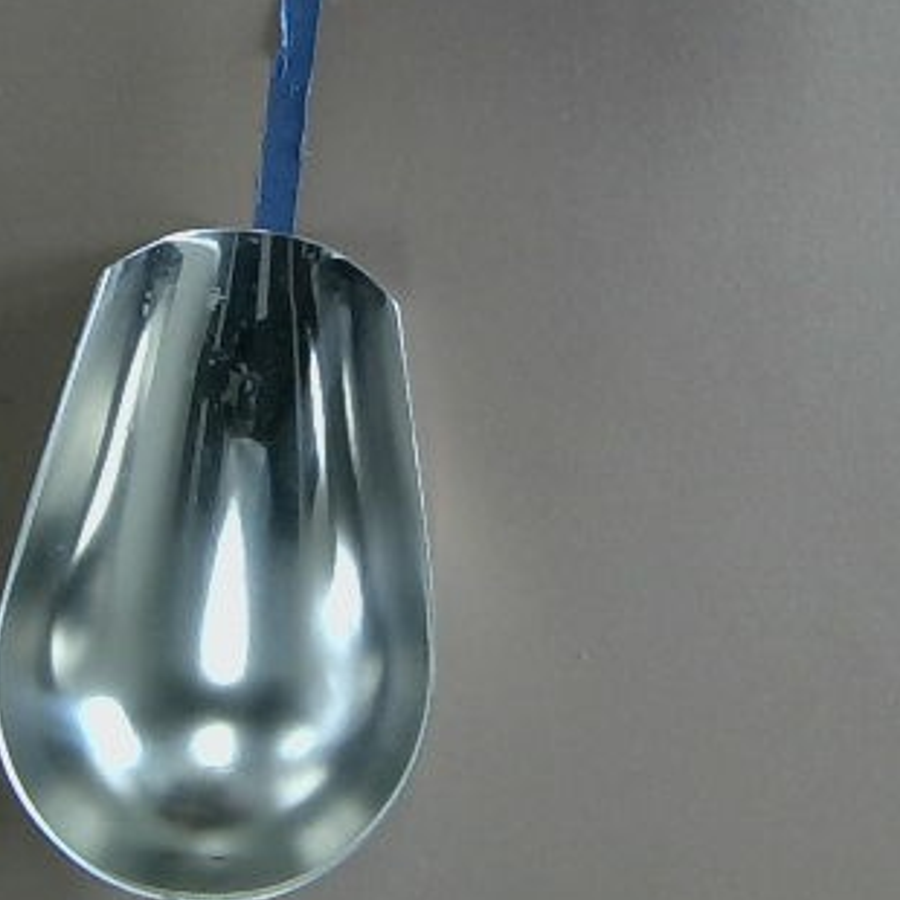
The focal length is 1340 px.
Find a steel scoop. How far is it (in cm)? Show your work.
Pixel: (210, 677)
Edge pixels: (17, 556), (429, 639)
Size in pixels = sqrt((429 - 17)^2 + (639 - 556)^2) = 420 px
Real size ≈ 9.6 cm
Distance = focal length * real size / size in pixels = 1340 * 9.6 / 420 = 30.6 cm
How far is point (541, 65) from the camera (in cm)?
33.0
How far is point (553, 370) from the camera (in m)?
0.33
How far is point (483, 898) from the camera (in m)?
0.34
